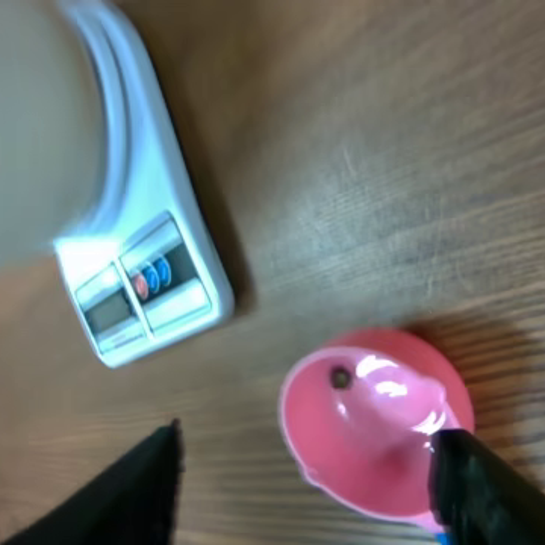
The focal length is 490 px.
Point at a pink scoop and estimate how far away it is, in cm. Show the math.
Position in the image: (358, 426)
Edge pixels: (348, 504), (401, 332)
Apparent span = √((401 - 348)² + (504 - 332)²) = 180 px
True span ≈ 7.2 cm
Depth = focal length · true span / apparent span = 490 · 7.2 / 180 = 19.6 cm
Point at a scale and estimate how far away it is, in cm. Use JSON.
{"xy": [143, 273], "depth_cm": 28.9}
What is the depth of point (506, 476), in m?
0.073
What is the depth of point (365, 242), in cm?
21.1
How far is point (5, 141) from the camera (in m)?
0.202
